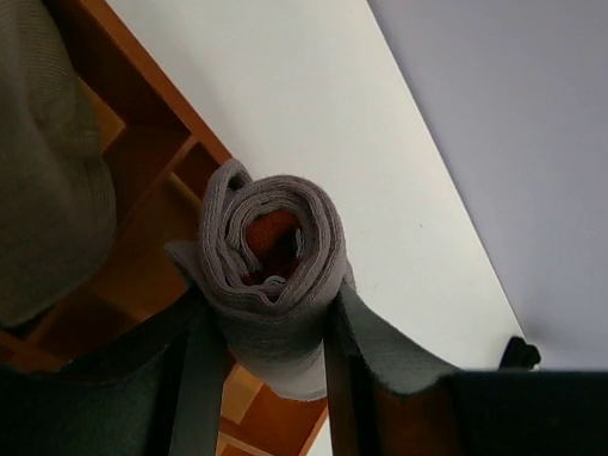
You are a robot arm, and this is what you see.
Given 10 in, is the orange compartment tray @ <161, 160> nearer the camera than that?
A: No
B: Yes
B

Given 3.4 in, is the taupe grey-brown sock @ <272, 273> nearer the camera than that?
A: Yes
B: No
B

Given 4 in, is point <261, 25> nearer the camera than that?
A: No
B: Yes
A

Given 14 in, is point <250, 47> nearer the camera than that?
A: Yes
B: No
A

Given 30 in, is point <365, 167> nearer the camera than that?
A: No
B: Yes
B

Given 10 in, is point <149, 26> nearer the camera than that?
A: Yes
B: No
A

